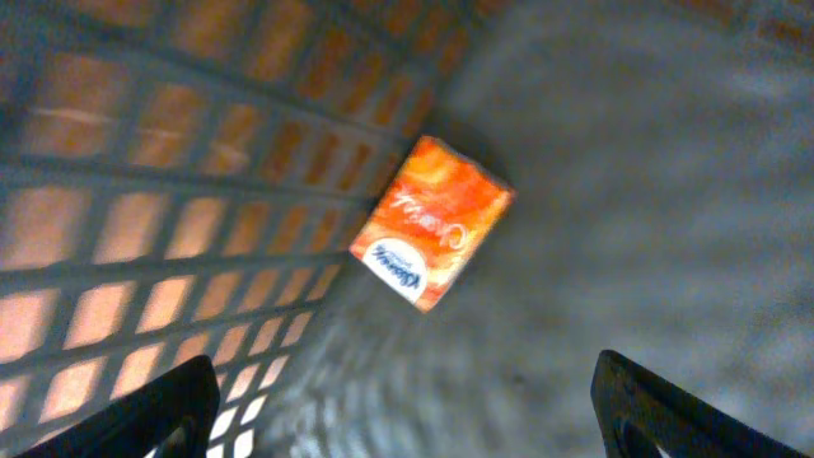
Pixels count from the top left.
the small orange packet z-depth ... 0.205 metres
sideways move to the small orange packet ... right: 0.019 metres
